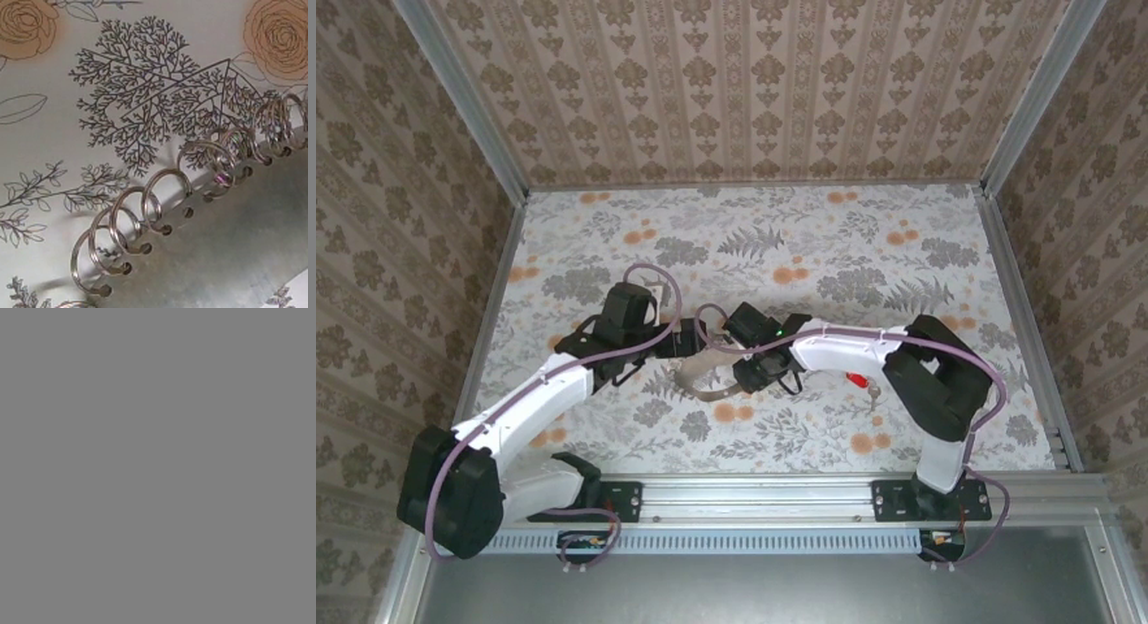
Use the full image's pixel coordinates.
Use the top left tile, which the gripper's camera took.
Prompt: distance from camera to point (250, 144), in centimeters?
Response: 21.2 centimeters, roughly.

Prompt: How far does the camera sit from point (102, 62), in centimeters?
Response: Close to 20.1 centimeters.

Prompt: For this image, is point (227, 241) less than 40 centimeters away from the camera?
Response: yes

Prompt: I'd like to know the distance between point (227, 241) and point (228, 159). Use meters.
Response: Around 0.031 meters.

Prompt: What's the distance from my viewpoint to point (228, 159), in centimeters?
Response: 20.9 centimeters from the camera.

